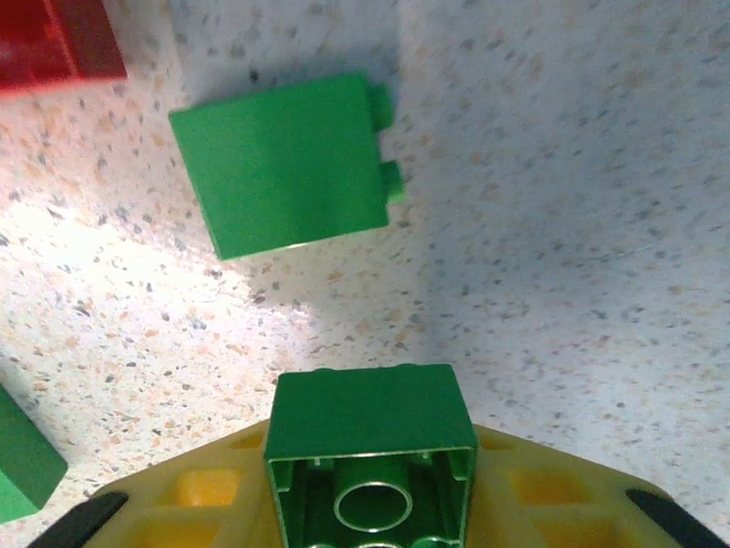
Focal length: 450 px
Input: For a two-finger grasp, how wide is the green lego at x=288, y=171? [m]
Output: 0.038 m or so.
Input: How far does the small green plastic brick at x=371, y=450 lie from the point of view of this shot? [m]
Output: 0.066 m or so.
